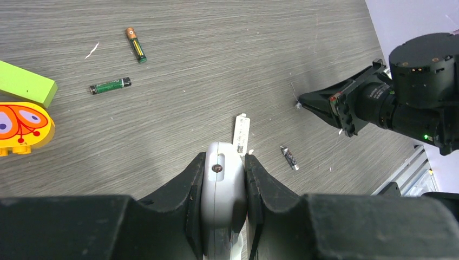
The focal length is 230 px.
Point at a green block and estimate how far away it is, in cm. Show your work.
Location: (24, 85)
Edges: (20, 98), (30, 71)
Size in the image = √((30 - 20)² + (98 - 71)²) = 29 px
Physical size ≈ 2.6 cm
Distance from the camera = focal length × physical size / size in the image = 230 × 2.6 / 29 = 20.6 cm
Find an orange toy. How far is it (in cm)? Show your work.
Location: (26, 121)
Edges: (27, 102), (27, 153)
Size in the image = 153 - 102 = 51 px
Physical size ≈ 4.5 cm
Distance from the camera = focal length × physical size / size in the image = 230 × 4.5 / 51 = 20.3 cm
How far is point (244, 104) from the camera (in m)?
0.361
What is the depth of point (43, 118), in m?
0.206
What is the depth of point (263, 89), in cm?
38.5
